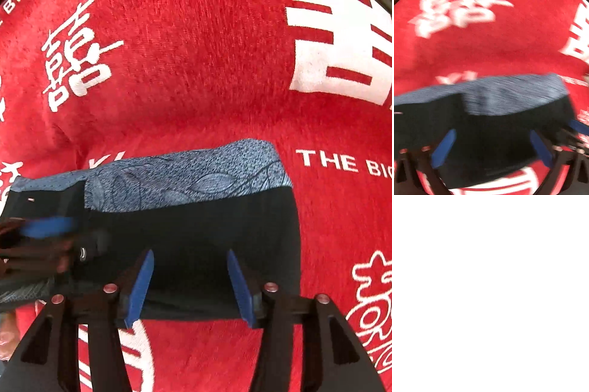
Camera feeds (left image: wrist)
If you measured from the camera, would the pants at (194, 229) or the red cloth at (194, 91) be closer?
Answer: pants
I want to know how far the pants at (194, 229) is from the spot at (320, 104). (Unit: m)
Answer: 0.22
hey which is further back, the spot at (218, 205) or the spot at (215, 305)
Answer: spot at (218, 205)
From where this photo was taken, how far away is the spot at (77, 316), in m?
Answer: 0.06
